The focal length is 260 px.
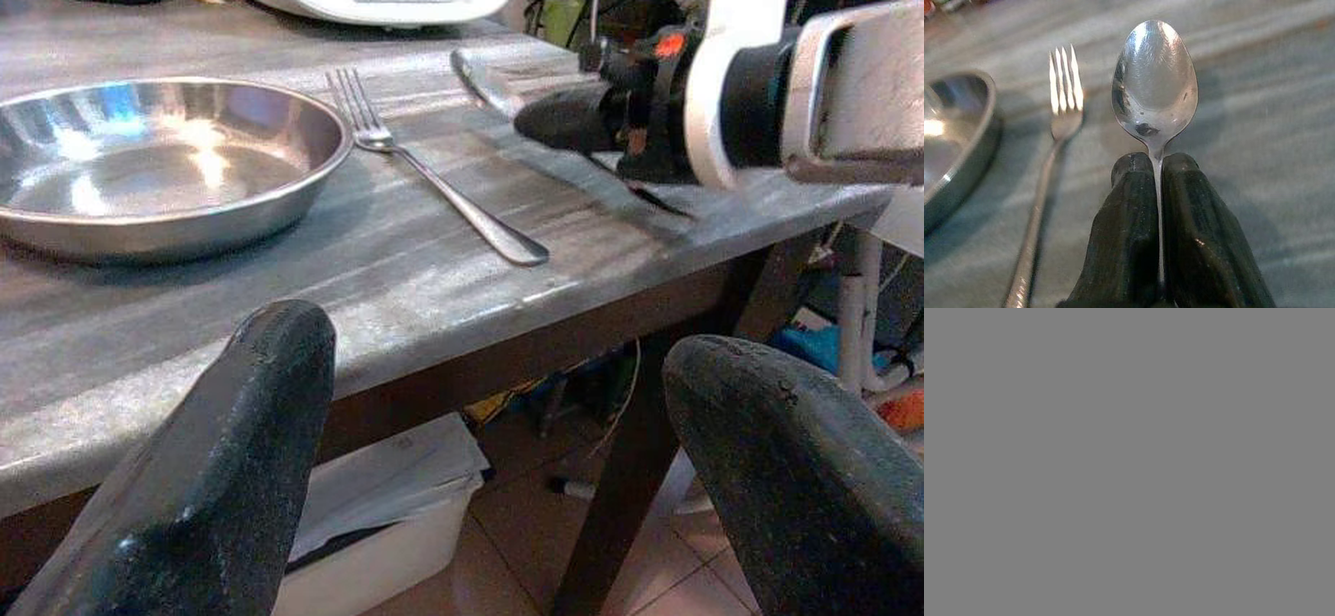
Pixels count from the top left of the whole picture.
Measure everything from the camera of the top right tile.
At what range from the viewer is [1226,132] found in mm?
115

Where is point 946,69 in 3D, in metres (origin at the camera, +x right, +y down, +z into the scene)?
(-0.194, -0.086, 0.277)

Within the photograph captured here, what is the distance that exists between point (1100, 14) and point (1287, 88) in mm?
189

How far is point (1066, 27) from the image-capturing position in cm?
25.2

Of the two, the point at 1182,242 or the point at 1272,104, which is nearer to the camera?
the point at 1182,242

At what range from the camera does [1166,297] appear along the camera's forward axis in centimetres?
7.0

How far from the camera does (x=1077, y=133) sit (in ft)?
0.468

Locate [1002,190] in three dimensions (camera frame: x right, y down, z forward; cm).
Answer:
(-6.4, 2.1, 13.2)

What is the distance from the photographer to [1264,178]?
9.7cm

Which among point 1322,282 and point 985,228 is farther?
point 985,228

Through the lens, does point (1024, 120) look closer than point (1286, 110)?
No

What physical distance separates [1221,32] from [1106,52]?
80 millimetres

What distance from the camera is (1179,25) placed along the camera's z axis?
0.617 feet

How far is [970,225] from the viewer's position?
0.124 metres

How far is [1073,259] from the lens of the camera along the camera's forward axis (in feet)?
0.322

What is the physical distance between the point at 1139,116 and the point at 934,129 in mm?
150

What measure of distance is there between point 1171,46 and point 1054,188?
0.279 ft
